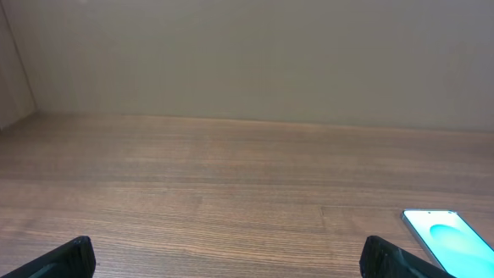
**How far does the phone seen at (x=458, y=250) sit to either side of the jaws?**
Right: 0.253 m.

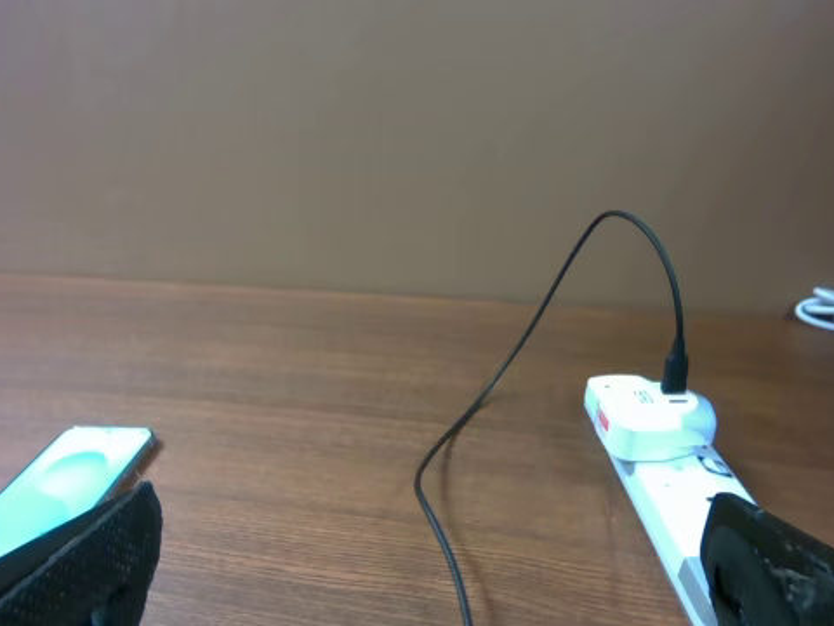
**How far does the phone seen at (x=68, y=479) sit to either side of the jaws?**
Left: 0.236 m.

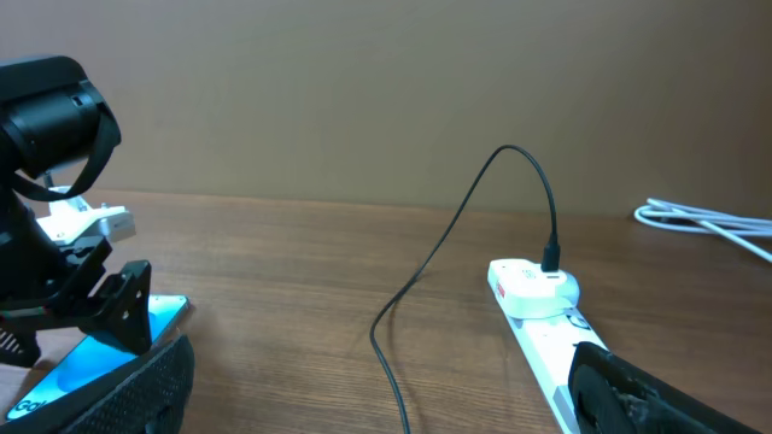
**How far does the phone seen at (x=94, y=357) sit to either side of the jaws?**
Left: 0.246 m.

